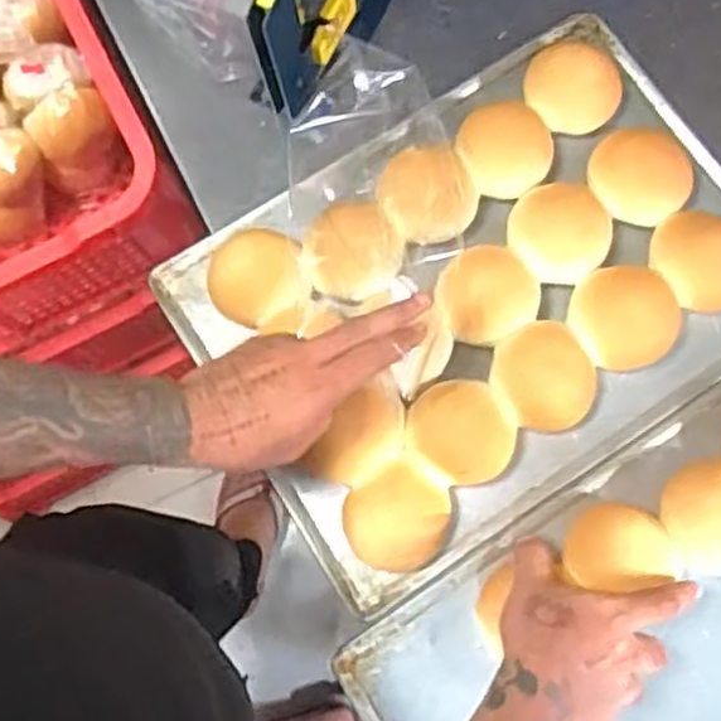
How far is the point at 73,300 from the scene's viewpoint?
2.982 feet

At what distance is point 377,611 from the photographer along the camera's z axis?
665mm

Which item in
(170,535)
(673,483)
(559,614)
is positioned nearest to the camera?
(559,614)

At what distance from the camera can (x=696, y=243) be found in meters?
0.695

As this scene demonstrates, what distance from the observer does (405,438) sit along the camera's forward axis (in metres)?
0.649

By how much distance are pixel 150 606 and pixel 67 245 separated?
434 mm

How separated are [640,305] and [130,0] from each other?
0.531 m

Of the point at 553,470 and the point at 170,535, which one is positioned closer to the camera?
the point at 553,470

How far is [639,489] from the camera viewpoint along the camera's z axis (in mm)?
671

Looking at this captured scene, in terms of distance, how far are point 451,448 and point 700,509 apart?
7.28 inches

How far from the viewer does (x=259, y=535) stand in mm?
1344

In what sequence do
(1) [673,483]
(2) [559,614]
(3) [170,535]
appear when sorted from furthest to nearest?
(3) [170,535]
(1) [673,483]
(2) [559,614]

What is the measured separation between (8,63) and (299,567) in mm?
845

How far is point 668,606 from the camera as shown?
1.911 feet

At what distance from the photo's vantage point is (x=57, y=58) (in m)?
0.837

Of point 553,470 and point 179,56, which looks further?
point 179,56

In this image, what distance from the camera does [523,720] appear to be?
46.7 centimetres

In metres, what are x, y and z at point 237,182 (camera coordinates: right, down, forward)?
(-0.109, -0.158, 0.791)

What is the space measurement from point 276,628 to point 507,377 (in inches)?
32.86

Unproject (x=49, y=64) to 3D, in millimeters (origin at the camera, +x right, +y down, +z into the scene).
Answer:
(-288, -275, 836)

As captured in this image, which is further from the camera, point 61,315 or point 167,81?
point 61,315

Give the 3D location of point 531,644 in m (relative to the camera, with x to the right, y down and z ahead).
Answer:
(0.100, 0.167, 0.517)

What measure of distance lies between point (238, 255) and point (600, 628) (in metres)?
0.383
